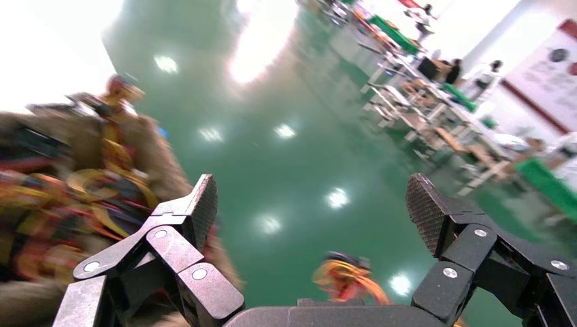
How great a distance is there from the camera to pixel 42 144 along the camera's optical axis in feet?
0.963

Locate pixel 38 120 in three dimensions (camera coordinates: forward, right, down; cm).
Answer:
(30.3, -26.0, -4.7)

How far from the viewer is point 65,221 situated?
10.36 inches

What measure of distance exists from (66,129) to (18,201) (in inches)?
4.49

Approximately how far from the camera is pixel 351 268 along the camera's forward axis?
410 mm

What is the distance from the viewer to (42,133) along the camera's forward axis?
0.299 metres

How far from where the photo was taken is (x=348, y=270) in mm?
421

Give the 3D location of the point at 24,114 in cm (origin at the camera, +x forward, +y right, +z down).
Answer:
(29.8, -27.0, -5.3)

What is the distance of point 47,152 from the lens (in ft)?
0.962

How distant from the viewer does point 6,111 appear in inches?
11.56

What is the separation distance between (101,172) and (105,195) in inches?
1.12

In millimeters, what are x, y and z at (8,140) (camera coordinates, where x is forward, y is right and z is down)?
(283, -271, -25)

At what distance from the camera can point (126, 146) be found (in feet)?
1.227

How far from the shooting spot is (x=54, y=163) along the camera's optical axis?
300mm

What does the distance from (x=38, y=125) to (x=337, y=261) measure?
38.8 centimetres
